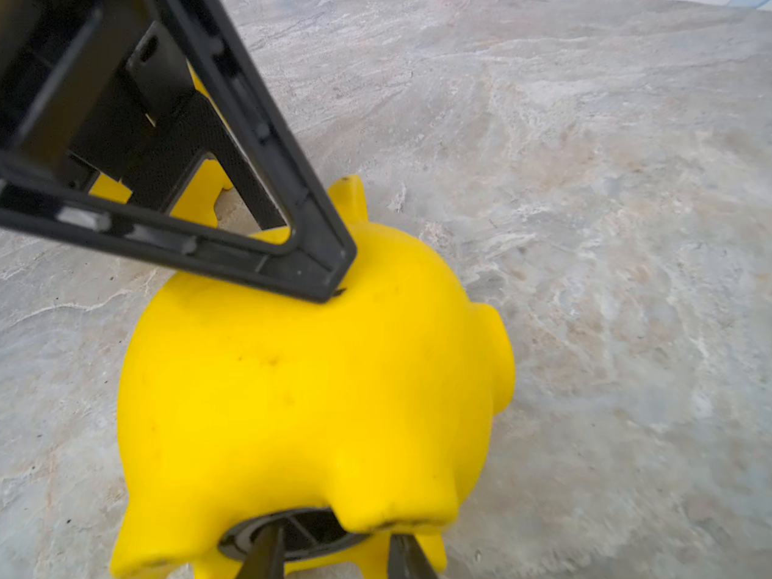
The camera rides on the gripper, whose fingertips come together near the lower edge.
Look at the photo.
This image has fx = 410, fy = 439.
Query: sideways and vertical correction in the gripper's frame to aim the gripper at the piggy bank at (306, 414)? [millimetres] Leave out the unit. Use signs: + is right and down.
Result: (-8, -31)
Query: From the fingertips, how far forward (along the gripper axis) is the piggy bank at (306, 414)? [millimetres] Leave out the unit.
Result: 7
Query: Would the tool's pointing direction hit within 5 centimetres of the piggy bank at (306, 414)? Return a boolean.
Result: True
